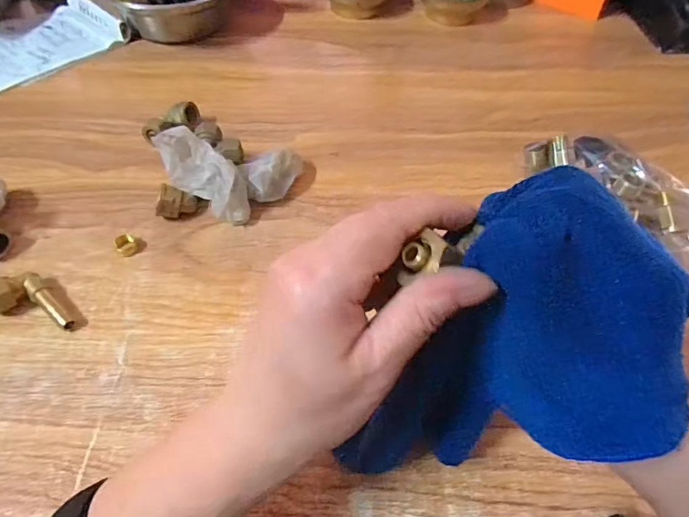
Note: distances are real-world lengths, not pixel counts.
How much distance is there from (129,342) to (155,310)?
0.090 ft

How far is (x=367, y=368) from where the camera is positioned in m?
0.163

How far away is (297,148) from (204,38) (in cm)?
25.5

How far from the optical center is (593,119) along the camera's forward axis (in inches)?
20.10

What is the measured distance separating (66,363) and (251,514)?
6.29 inches

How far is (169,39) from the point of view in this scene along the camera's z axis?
582mm

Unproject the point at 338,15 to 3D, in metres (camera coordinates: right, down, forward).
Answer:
(-0.008, -0.329, 0.632)

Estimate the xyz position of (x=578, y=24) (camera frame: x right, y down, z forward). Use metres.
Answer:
(0.325, -0.325, 0.646)

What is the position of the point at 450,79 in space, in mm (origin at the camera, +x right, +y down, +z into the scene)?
(124, -209, 547)

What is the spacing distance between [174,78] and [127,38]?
0.101m

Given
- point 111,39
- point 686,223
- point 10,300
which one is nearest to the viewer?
point 10,300

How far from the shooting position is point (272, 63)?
0.570 metres

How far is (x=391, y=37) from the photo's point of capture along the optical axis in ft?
2.022

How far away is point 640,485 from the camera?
199 millimetres

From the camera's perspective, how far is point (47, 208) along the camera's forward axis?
15.75 inches

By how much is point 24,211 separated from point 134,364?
7.42 inches

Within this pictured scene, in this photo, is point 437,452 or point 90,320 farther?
point 90,320

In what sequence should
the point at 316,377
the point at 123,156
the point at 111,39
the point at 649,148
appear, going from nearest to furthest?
the point at 316,377
the point at 123,156
the point at 649,148
the point at 111,39

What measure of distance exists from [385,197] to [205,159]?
0.155m

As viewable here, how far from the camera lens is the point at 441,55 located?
60.1 centimetres

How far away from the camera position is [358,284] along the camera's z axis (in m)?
0.163

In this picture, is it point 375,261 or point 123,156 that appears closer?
point 375,261

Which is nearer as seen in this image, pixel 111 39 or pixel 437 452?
pixel 437 452
